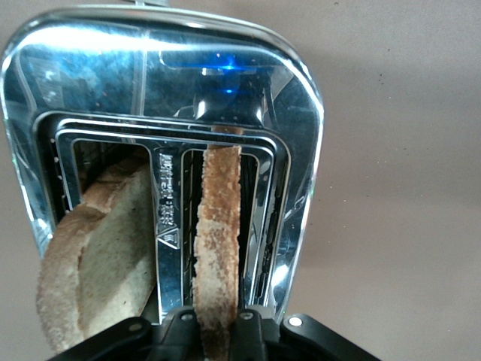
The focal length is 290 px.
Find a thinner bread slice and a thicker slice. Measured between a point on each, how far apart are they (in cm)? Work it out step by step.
Thinner bread slice: pixel (218, 241), depth ≈ 12.3 cm
Thicker slice: pixel (98, 255), depth ≈ 13.6 cm
Gap in the image plane ≈ 5.8 cm
Depth gap = 13.6 - 12.3 = 1.3 cm
Total distance = √(gap in the image plane² + depth gap²) = √(5.8² + 1.3²) = 5.9 cm
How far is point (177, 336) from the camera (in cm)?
10.2
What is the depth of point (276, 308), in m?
0.187
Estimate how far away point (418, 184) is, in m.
0.351
